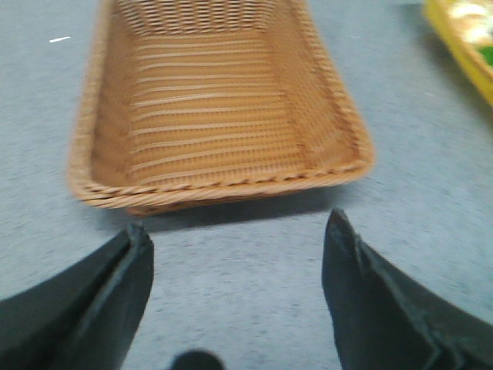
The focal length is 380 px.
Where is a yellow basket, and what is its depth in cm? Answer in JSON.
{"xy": [470, 59], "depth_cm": 44.0}
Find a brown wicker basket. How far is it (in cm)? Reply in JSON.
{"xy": [216, 102], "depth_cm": 42.1}
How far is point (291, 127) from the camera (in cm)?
40.1
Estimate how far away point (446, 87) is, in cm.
48.3
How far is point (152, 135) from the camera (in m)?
0.385
